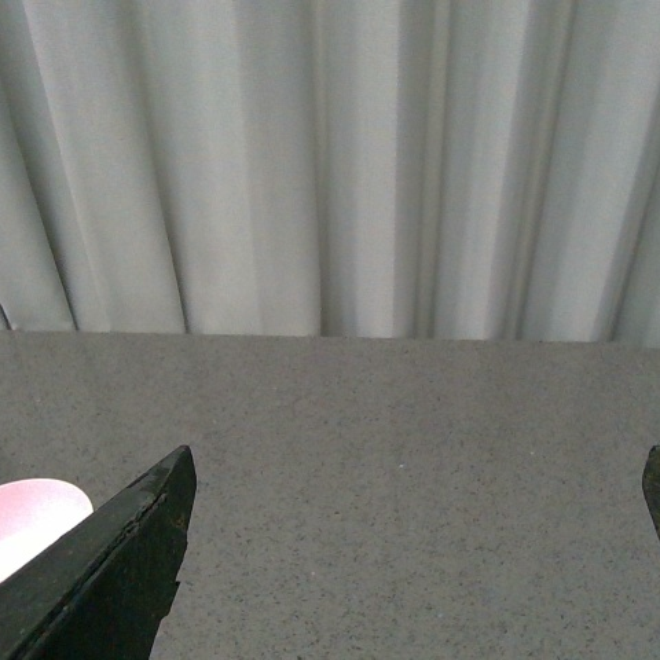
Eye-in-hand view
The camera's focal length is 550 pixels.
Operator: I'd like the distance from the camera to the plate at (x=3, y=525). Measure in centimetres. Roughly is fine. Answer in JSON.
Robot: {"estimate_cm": 42}
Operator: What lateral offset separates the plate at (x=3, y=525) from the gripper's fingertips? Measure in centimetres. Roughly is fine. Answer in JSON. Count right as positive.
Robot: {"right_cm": -29}
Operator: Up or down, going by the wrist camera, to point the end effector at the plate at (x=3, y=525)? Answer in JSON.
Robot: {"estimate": "down"}
